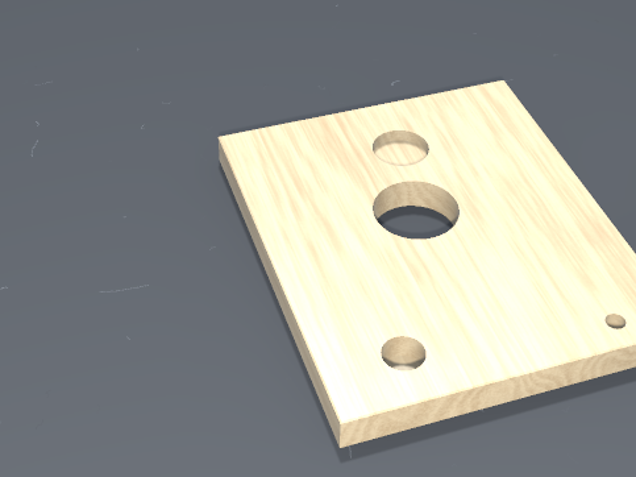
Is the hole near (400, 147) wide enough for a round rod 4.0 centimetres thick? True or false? False.
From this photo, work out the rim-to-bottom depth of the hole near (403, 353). 0.9 centimetres.
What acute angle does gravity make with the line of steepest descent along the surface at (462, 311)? 90°.
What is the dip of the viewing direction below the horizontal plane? 44°.
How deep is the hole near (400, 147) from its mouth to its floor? 0.5 centimetres.
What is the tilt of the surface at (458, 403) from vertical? 0°.
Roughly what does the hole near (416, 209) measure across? 3.0 centimetres.
